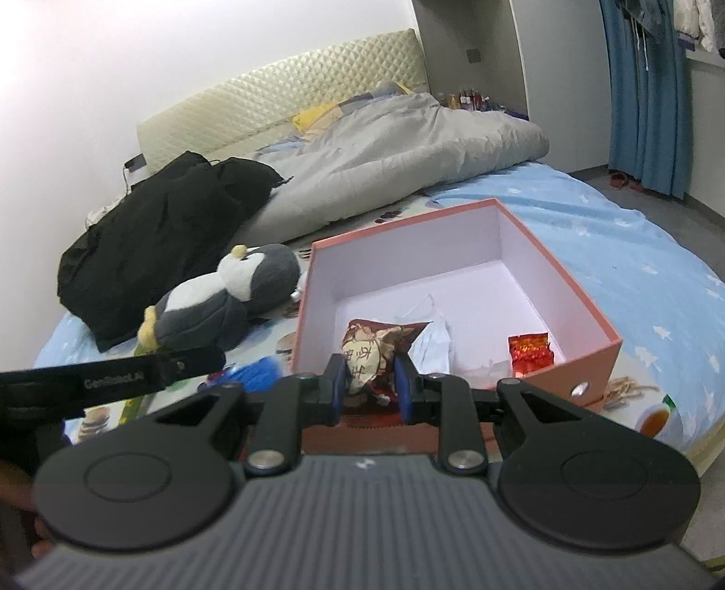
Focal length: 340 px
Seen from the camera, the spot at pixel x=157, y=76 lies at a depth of 1.51 meters.
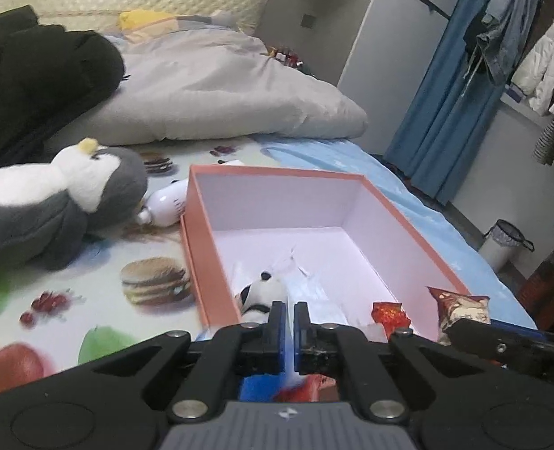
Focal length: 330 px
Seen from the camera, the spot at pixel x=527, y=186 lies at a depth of 1.73 meters.
